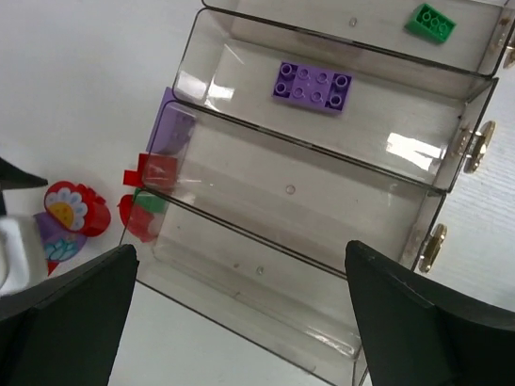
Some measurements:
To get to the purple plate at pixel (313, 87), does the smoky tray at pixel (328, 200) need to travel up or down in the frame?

Up.

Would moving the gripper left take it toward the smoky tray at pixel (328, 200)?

Nope.

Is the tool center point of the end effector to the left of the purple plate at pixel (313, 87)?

Yep.

